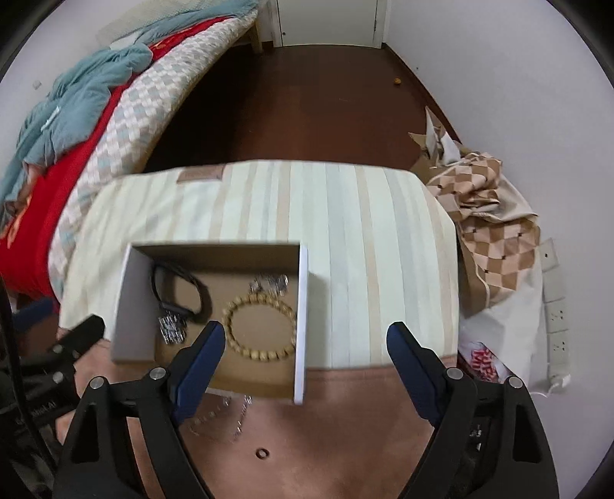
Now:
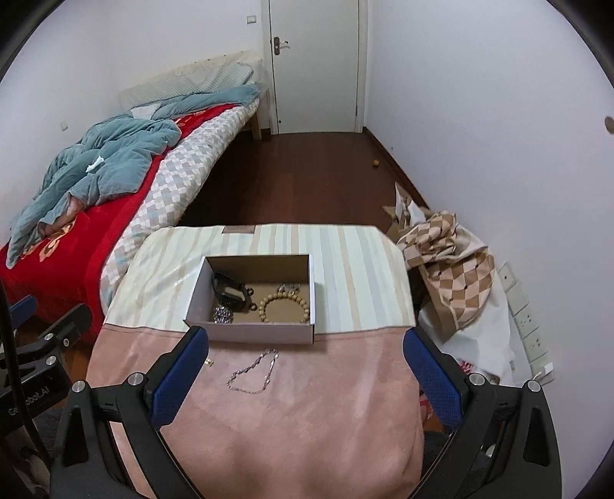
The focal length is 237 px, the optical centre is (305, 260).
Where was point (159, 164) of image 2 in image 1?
[121, 96]
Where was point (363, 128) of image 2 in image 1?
[383, 44]
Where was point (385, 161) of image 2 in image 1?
[409, 81]
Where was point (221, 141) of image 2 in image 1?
[204, 55]
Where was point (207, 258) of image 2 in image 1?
[136, 246]
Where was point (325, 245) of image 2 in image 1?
[335, 202]
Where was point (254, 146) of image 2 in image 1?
[254, 60]
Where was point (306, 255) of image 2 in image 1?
[295, 245]
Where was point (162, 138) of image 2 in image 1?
[125, 65]
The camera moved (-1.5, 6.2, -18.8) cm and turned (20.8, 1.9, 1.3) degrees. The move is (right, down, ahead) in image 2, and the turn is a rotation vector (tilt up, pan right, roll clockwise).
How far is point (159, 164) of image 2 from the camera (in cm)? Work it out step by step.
Same point in image 1: (121, 96)
Lens distortion: too large to triangulate
Depth ≈ 70.4 cm
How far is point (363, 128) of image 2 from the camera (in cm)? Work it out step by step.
Same point in image 1: (383, 44)
Lens distortion: too large to triangulate
Depth ≈ 210.2 cm
